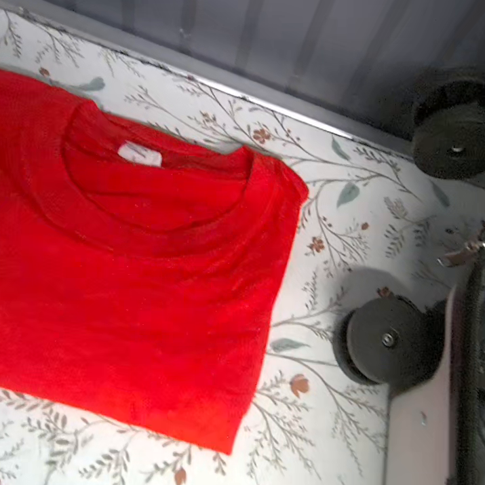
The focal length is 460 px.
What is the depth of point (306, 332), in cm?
35.5
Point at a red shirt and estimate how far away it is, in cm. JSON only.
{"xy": [94, 261], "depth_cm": 31.6}
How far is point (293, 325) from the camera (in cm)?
35.5
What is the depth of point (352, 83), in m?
0.45
